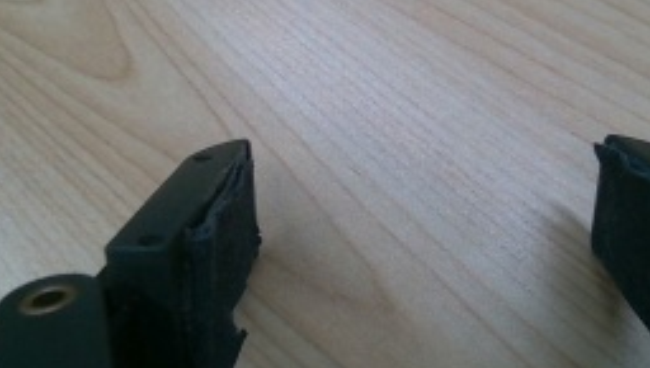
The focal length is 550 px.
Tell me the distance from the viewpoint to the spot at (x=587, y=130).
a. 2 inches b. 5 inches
b.

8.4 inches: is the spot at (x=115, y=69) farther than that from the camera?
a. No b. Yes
a.

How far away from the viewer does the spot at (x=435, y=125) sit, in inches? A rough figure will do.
5 inches

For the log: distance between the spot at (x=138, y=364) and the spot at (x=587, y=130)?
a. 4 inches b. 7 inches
a.

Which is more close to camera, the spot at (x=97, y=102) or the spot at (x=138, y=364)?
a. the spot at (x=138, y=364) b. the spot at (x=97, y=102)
a.

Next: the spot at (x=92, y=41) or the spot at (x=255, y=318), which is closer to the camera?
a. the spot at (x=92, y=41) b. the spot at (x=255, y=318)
b.

